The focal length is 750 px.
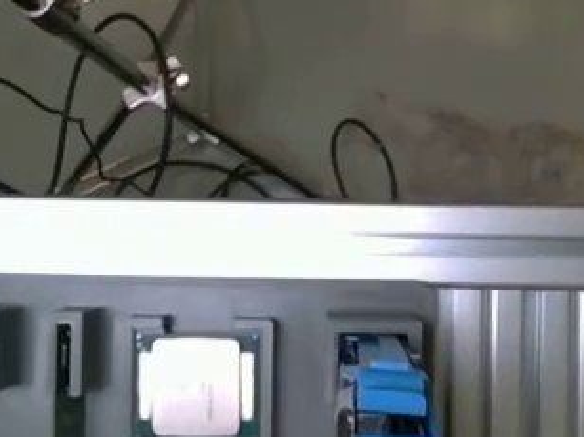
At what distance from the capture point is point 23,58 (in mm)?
1234

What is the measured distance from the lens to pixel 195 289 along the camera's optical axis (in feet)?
1.097

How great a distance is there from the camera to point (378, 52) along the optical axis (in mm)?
1190

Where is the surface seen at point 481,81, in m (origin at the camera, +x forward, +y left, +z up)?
(1.179, -0.302, 0.218)

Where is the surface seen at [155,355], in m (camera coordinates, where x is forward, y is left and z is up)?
(0.320, 0.057, -0.058)

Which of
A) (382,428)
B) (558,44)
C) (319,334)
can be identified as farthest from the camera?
(558,44)

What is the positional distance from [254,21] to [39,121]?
0.376 m

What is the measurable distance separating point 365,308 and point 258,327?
47mm

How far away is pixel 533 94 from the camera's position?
1173 mm

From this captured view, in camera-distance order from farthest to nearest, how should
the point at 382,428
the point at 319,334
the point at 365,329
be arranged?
the point at 319,334 → the point at 365,329 → the point at 382,428

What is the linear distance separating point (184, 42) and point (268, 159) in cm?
22.8

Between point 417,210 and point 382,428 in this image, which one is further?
point 417,210

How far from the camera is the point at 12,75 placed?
48.59 inches

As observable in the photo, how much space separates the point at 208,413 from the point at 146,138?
0.861 meters

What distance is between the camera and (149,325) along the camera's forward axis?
32.8 cm

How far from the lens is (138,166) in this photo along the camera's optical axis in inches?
42.58

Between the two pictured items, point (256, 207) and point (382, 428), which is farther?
point (256, 207)

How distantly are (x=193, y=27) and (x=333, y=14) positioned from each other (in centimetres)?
22.1

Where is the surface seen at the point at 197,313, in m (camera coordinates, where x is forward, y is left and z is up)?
(0.332, 0.041, -0.042)

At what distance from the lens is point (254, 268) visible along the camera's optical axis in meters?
0.339

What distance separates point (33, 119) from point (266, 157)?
1.232ft

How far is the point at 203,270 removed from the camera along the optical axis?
34.0 centimetres

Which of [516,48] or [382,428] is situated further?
[516,48]
